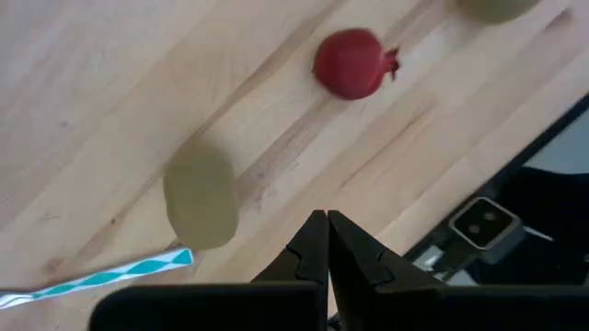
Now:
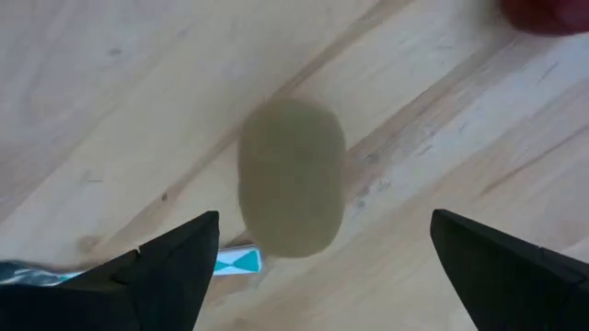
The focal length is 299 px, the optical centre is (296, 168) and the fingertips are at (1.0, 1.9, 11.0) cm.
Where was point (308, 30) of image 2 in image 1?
[201, 102]
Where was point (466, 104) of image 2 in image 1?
[315, 135]
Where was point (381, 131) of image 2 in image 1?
[263, 158]
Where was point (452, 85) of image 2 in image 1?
[303, 124]
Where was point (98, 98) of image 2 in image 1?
[51, 159]
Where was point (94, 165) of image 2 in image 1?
[52, 205]
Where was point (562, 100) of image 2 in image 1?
[373, 126]
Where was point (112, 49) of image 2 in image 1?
[61, 122]
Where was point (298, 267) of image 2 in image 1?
[222, 255]
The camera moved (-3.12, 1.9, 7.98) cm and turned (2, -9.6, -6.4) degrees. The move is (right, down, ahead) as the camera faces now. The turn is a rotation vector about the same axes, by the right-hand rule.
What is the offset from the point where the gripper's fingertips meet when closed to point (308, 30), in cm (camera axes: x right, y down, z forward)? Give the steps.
In image 1: (201, 102)
Lens distortion: small
Corrected for the turn = (201, 102) rotated by (-2, 9.6, 6.4) degrees = (261, 108)
Shift in y = 108 - 30 = 78 px
Pixels from centre = 108 - 168 = -60 px
Depth = (focal length * move down - pixels from centre * move ahead) / shift = (299 * 1.9 - (-60) * 7.98) / 78 = (568.1 - (-478.8)) / 78 = 1046.9 / 78 = 13.4 cm
Right of the camera = (x - centre x) * depth / focal length = (308 - 296) * 13.4 / 299 = 0.5 cm
Down from the camera = (y - centre y) * depth / focal length = (30 - 168) * 13.4 / 299 = -6.2 cm
Offset = (right, down, depth) - fingertips = (0.5, -6.2, 13.4) - (1.0, 1.9, 11.0) = (-0.5, -8.1, 2.4) cm
Is that point where the fingertips would close? no
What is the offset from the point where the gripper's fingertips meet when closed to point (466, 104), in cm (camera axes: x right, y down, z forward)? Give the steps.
In image 1: (315, 135)
Lens distortion: small
Corrected for the turn = (315, 135) rotated by (-2, 9.6, 6.4) degrees = (369, 150)
Shift in x = 369 - 466 = -97 px
Pixels from centre = 369 - 296 = 73 px
Depth = (focal length * move right - pixels from centre * move ahead) / shift = (299 * (-3.12) - 73 * 7.98) / (-97) = (-932.88 - 582.54) / (-97) = -1515.42 / (-97) = 15.6 cm
Right of the camera = (x - centre x) * depth / focal length = (466 - 296) * 15.6 / 299 = 8.9 cm
Down from the camera = (y - centre y) * depth / focal length = (104 - 168) * 15.6 / 299 = -3.3 cm
Offset = (right, down, depth) - fingertips = (8.9, -3.3, 15.6) - (1.0, 1.9, 11.0) = (7.9, -5.2, 4.6) cm
Is that point where the fingertips would close? no
